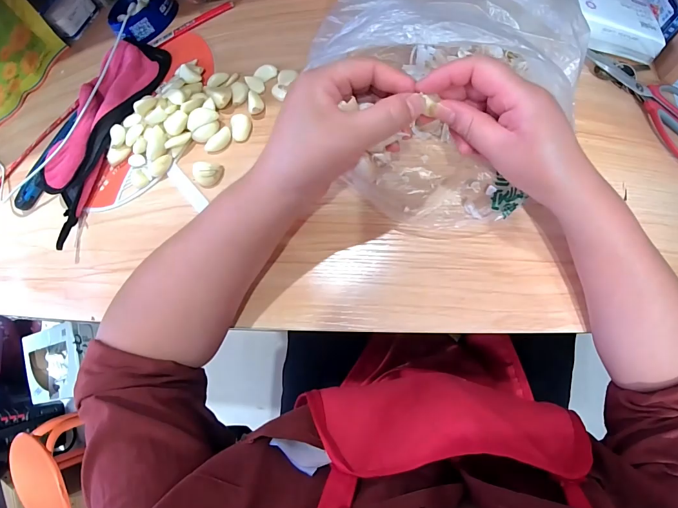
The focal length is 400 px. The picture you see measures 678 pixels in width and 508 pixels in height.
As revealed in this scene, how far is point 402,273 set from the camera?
305mm

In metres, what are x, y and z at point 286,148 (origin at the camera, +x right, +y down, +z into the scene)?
(-0.033, -0.064, 0.232)

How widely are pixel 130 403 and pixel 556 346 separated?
53.4 cm

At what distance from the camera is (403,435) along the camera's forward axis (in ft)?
0.82

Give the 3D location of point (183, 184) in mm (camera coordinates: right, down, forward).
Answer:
(-147, -67, 348)

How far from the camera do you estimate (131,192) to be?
360mm

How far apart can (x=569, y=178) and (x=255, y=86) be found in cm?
28.5

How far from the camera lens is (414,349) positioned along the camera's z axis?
0.54 metres

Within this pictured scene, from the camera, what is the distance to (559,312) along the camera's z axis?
0.28 metres

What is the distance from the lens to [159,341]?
257mm

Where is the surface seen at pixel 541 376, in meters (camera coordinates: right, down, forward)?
(0.288, 0.175, 0.496)

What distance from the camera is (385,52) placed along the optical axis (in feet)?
1.09

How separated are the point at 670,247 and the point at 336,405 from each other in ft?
1.09

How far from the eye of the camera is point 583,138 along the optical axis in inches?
12.15

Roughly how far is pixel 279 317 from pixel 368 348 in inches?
10.52

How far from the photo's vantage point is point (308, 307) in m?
0.31
